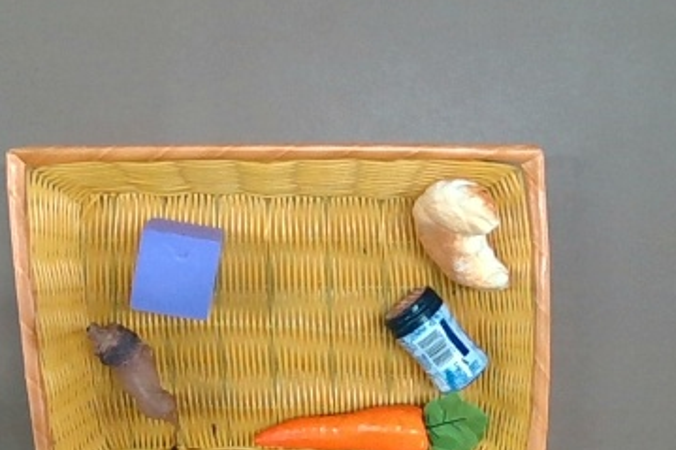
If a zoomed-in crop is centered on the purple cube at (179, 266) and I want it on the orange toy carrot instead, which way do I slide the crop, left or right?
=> Right.
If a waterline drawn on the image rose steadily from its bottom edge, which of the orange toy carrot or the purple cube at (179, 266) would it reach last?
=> The purple cube.
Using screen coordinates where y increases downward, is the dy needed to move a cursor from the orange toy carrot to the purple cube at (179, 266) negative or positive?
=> Negative.
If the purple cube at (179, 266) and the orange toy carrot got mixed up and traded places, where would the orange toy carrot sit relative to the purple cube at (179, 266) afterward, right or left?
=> Left.
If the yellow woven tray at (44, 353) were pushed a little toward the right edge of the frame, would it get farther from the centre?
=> No.
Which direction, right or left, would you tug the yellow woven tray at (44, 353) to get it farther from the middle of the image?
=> Left.
